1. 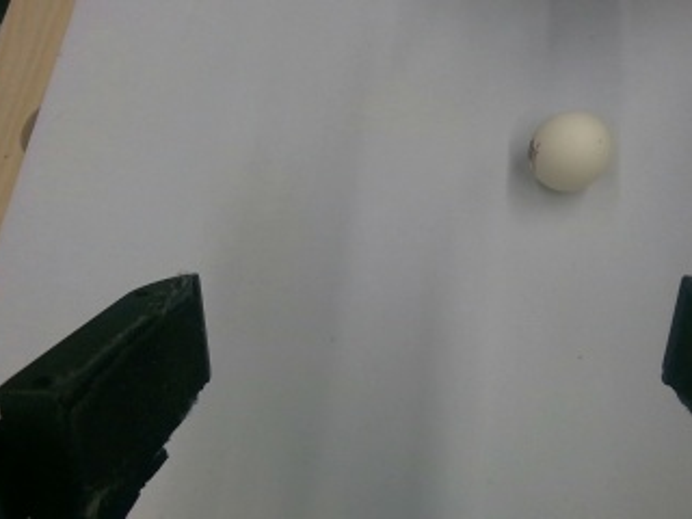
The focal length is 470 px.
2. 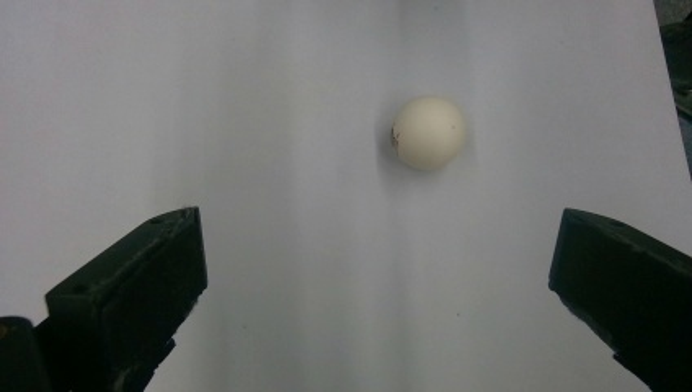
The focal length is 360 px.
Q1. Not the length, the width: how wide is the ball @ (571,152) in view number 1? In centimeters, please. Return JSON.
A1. {"value_cm": 4.0}

